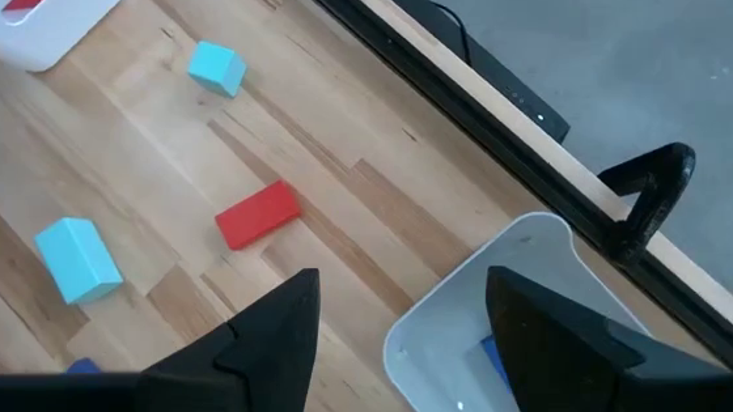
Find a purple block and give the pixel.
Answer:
(491, 355)

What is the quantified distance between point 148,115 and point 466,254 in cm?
29.4

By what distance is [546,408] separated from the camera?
7.7cm

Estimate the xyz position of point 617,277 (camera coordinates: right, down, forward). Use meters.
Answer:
(0.191, 0.055, 0.320)

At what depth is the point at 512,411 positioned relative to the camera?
1.041ft

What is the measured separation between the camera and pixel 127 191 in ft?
1.177

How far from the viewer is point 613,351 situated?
0.207 ft

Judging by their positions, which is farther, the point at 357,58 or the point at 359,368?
the point at 357,58

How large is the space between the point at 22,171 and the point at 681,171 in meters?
0.519

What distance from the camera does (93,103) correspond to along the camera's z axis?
372 mm

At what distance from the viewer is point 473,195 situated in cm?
34.1

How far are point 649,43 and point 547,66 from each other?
30.0 cm

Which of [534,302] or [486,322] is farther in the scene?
[486,322]

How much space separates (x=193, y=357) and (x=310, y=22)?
0.357m

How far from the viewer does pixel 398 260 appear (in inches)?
13.29

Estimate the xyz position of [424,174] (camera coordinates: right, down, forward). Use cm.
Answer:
(4.7, -2.5, 34.6)

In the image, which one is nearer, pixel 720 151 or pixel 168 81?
pixel 168 81

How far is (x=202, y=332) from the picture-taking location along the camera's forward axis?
33.9cm
